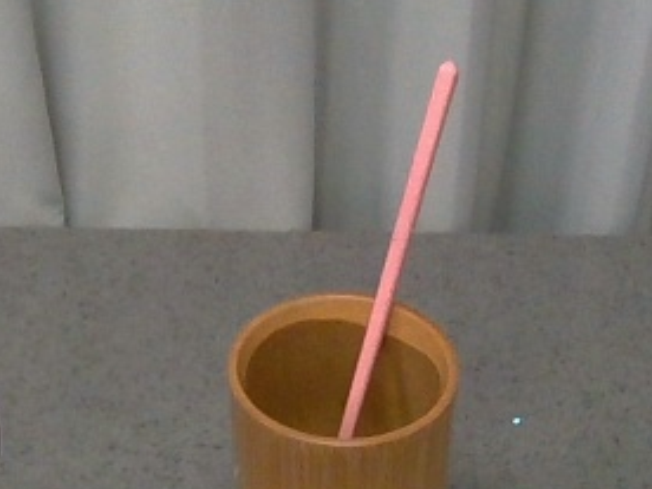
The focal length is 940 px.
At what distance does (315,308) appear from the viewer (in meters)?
0.37

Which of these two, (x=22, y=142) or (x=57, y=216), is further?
(x=57, y=216)

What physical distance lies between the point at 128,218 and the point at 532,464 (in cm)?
33.0

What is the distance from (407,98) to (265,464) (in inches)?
13.68

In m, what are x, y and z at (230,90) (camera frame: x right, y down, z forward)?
(-0.060, -0.097, 0.585)

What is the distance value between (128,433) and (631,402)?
267 millimetres

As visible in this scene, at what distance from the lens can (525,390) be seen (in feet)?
1.71

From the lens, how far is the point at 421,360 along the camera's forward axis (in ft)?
1.19

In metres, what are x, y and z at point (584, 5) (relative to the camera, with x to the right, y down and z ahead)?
(0.168, -0.155, 0.609)

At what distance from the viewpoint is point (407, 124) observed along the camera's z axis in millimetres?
630

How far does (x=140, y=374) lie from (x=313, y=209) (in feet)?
0.63

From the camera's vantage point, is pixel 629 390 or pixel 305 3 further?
pixel 305 3

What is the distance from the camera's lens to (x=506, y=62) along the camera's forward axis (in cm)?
62.8

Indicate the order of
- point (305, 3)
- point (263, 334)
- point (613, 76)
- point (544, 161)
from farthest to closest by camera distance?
point (544, 161)
point (613, 76)
point (305, 3)
point (263, 334)

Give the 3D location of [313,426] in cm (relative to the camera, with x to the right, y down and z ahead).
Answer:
(-0.6, 7.5, 39.6)

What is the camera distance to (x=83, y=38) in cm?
59.2

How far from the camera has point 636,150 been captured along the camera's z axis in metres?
0.64

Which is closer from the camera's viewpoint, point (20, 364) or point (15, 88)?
point (20, 364)

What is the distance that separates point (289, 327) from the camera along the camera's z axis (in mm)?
367

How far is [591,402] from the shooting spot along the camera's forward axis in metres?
0.51

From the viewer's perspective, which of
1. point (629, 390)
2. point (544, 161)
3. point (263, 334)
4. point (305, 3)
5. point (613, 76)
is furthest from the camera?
point (544, 161)

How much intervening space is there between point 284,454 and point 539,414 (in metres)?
0.23

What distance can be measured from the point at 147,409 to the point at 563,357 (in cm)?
23.5
